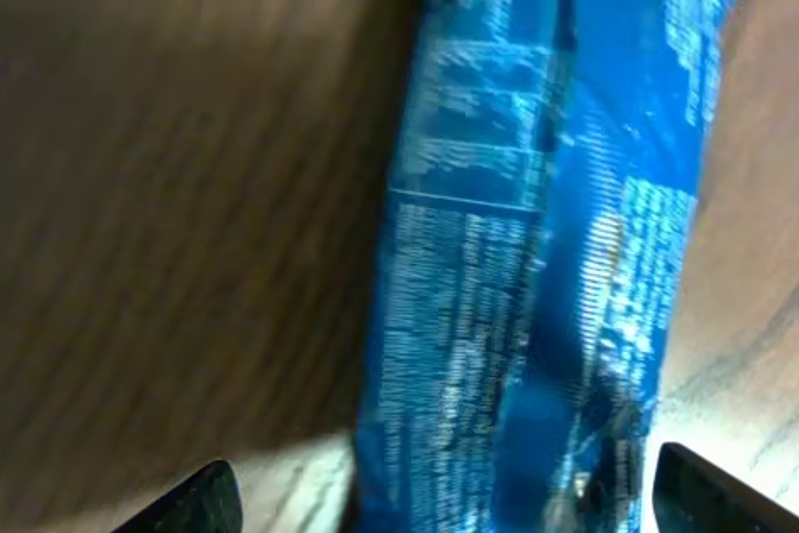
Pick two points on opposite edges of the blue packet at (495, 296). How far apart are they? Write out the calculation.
Real size ≈ 5.2 cm
Opposite edges: (377, 276), (667, 327)
Apparent size = √((667 - 377)² + (327 - 276)²) = 294 px
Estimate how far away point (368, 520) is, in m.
0.103
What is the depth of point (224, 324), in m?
0.103
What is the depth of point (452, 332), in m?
0.091
